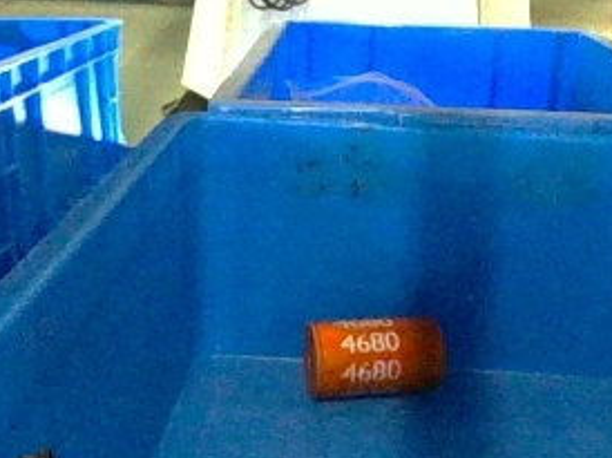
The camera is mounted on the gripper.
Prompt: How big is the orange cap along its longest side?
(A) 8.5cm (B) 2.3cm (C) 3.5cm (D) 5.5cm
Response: A

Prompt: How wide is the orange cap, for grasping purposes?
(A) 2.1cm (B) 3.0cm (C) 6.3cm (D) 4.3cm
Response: D

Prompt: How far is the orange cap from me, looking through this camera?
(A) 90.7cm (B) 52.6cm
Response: B

